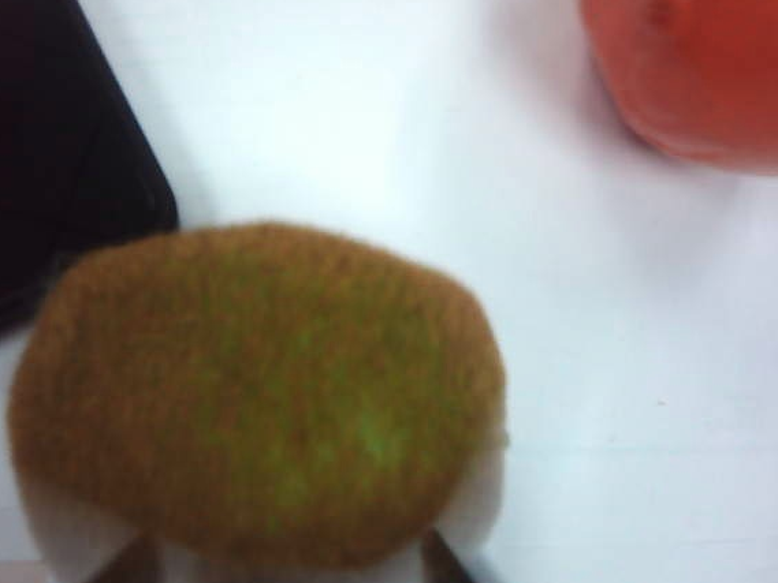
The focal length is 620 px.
Operator: Putting the black phone at (32,168) and the orange-red round fruit at (685,38) in a lunchbox without changing their sideways order in the image, on which side does the black phone at (32,168) end up: left or right?
Robot: left
Operator: If the black phone at (32,168) started tipping sideways toward the orange-red round fruit at (685,38), which side of the black phone at (32,168), left or right as the camera sees it, would need a brace?
Robot: right
